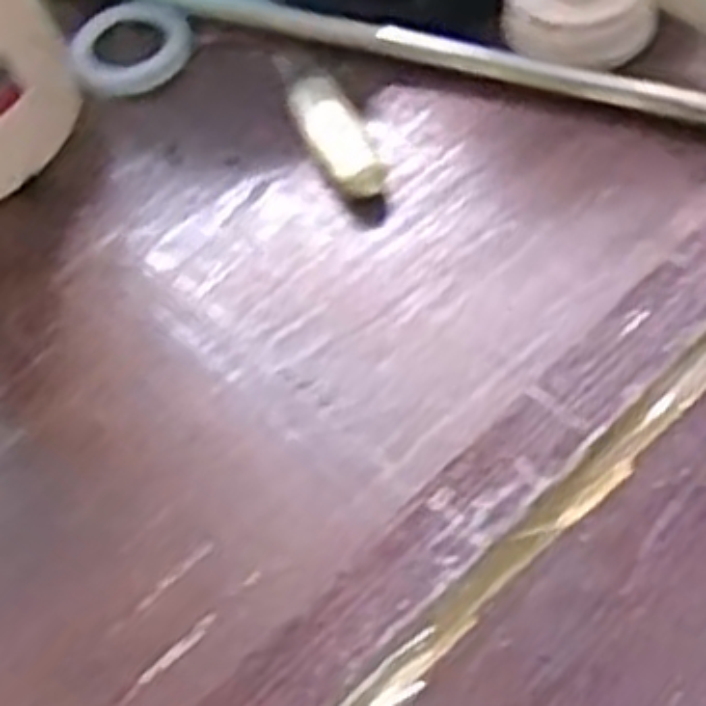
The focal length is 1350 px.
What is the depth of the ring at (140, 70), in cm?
67.2
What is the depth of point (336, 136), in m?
0.60
